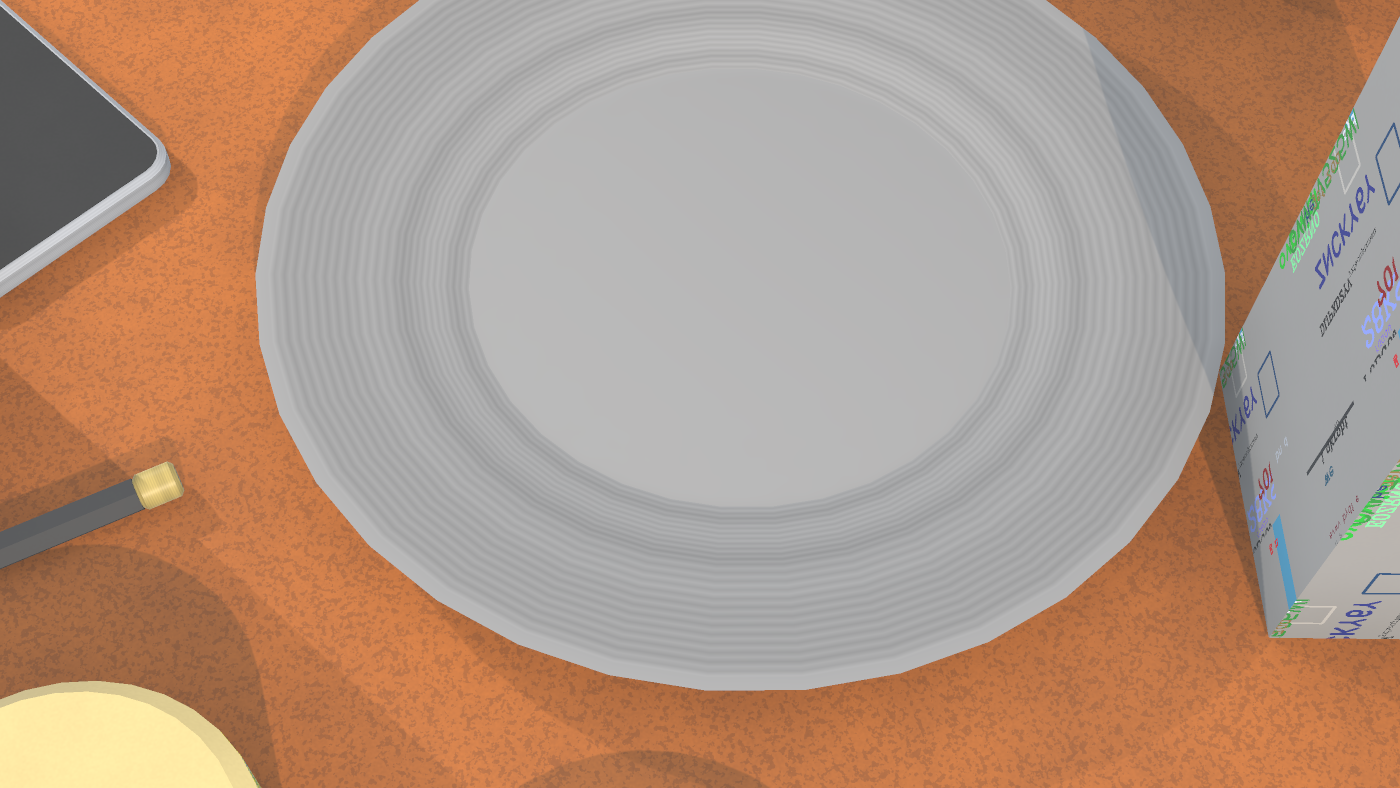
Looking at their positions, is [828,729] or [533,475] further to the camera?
[533,475]

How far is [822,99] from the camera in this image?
47.6cm

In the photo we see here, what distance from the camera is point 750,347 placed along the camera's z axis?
0.431 meters

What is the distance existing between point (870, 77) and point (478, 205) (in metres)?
0.118

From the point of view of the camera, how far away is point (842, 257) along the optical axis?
1.465 ft

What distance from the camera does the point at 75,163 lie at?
0.455 m

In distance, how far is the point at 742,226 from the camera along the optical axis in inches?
17.78

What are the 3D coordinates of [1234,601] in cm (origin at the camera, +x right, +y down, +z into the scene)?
(12.7, 4.9, 39.9)

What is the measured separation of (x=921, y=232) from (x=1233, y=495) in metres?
0.106

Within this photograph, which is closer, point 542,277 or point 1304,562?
point 1304,562

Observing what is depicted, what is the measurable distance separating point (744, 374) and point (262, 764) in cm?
14.9

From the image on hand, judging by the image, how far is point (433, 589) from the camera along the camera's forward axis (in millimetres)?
380

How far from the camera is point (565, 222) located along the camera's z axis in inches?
17.78

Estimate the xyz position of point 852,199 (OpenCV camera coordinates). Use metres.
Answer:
(0.041, -0.053, 0.457)

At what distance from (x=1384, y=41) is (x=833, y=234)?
183mm

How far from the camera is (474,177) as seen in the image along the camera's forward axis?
1.499 ft
